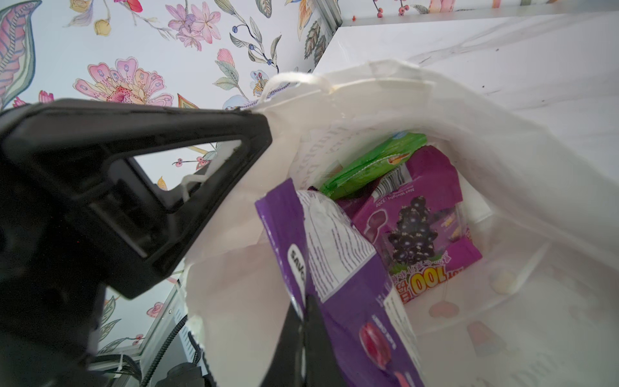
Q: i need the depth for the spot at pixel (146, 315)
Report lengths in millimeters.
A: Approximately 594 mm.
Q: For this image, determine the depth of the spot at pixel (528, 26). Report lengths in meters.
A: It's about 0.321 m away.
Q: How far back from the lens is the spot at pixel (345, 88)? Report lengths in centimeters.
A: I'd say 9.9 cm.
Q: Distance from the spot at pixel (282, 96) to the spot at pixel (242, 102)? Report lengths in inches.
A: 19.1 in or so.
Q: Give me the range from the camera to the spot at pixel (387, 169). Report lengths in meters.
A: Around 0.188 m.
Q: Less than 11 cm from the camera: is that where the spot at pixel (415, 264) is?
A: no
